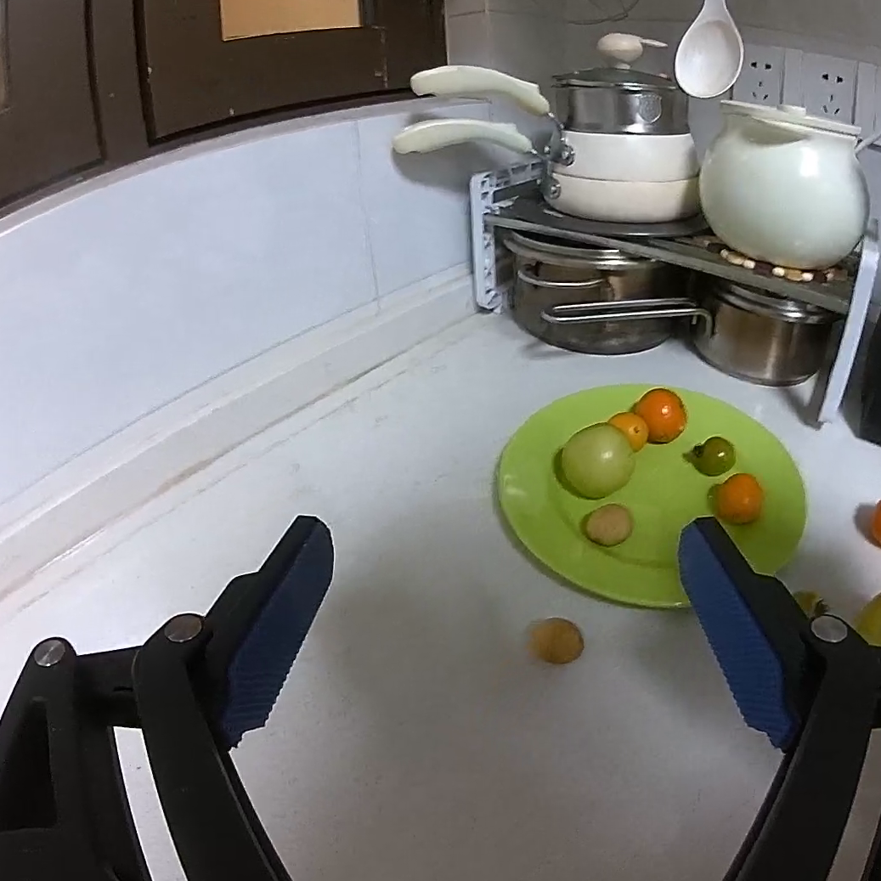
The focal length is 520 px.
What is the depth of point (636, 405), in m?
0.399
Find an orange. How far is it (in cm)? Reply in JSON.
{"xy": [660, 407], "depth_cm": 38.7}
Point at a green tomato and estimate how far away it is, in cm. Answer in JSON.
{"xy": [594, 460], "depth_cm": 33.7}
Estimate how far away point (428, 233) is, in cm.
54.1
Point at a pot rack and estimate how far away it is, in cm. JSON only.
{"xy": [504, 196], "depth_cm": 55.0}
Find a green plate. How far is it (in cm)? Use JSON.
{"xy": [664, 495], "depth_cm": 35.6}
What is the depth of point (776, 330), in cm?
44.0
